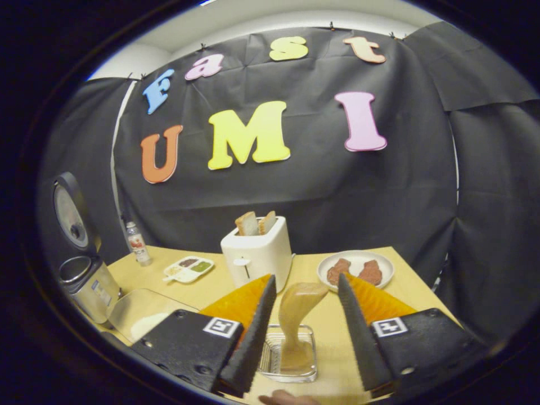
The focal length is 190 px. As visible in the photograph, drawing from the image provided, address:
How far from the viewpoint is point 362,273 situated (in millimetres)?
385

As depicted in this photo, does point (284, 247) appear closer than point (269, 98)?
Yes

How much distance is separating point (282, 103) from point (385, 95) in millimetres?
450

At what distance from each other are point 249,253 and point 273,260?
0.184 feet

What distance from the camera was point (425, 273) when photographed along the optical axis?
583mm

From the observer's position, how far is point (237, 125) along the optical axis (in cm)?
70.9

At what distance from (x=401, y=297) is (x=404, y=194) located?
482 mm

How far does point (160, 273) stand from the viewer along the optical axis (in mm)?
501

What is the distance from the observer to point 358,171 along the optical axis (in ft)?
1.976

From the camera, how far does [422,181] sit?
0.532 meters

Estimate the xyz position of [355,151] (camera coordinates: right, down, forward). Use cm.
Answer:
(30.9, -22.2, 58.9)

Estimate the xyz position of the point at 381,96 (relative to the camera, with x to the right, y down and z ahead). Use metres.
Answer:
(0.435, -0.521, 0.521)

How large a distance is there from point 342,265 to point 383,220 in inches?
12.39

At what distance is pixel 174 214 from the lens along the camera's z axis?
78.7 centimetres

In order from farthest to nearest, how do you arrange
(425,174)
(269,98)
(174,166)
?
(174,166), (269,98), (425,174)

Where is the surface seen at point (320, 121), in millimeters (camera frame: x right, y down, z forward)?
(182, -362, 623)

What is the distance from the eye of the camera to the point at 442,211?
1.676ft

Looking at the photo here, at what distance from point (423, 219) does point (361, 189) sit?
331mm

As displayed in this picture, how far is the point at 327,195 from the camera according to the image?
644 millimetres

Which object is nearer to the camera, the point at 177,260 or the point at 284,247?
the point at 284,247

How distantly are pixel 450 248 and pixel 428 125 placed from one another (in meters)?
0.687

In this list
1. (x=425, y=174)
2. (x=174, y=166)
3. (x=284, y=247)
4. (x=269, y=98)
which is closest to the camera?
(x=284, y=247)

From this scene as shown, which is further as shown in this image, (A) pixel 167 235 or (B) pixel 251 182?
(A) pixel 167 235
